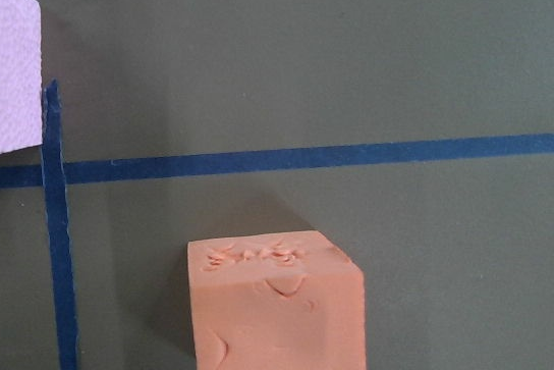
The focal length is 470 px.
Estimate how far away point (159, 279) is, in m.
0.221
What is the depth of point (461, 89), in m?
0.227
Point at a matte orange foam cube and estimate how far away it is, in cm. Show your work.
Pixel: (279, 298)
Edge pixels: (193, 321), (364, 315)
Apparent size = sqrt((364 - 193)^2 + (321 - 315)^2) = 171 px
Actual size: about 6.1 cm
Depth = focal length * actual size / apparent size = 470 * 6.1 / 171 = 16.8 cm
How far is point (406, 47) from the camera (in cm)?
22.2
